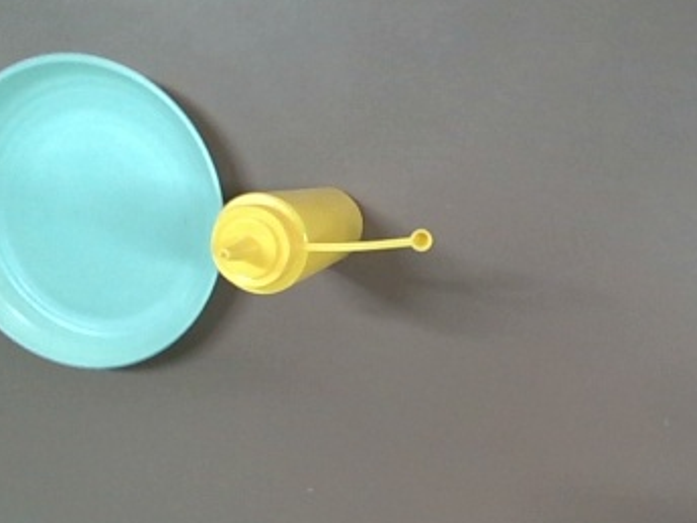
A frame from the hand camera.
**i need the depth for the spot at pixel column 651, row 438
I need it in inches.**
18.7

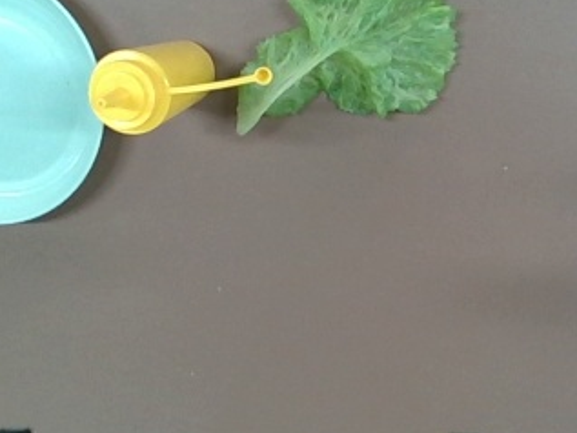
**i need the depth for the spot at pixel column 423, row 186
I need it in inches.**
20.9

